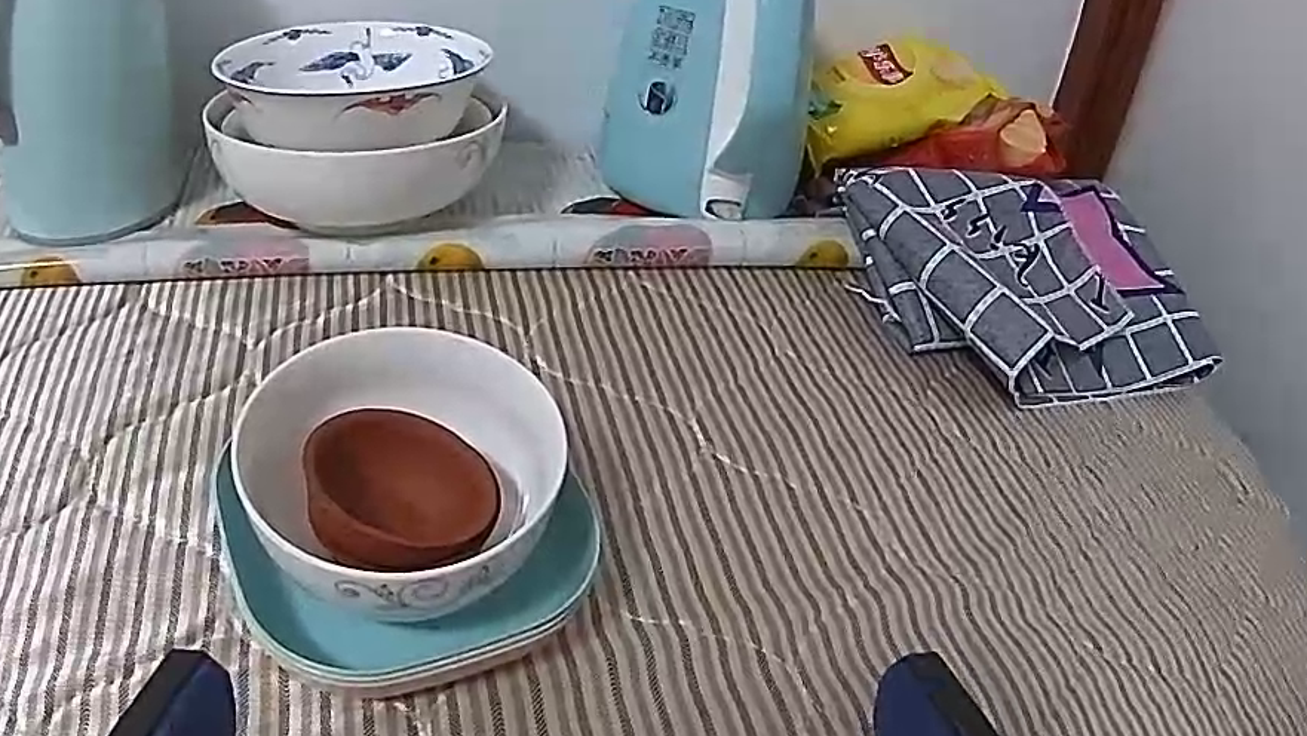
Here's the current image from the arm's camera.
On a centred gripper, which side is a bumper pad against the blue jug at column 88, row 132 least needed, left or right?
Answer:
right
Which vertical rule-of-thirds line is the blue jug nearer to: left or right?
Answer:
left
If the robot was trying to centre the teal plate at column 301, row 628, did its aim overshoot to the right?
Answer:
yes
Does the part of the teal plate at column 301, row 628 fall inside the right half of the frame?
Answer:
no
